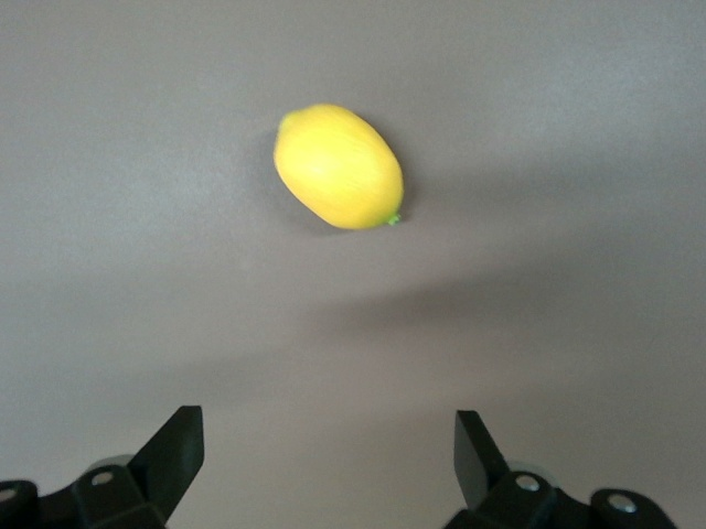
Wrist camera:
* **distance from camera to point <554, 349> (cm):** 32.2
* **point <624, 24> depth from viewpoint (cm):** 27.9
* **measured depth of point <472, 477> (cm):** 12.6
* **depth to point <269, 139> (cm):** 29.2
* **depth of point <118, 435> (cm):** 33.5
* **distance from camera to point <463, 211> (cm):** 30.2
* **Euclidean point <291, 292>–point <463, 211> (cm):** 13.7
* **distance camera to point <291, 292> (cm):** 31.3
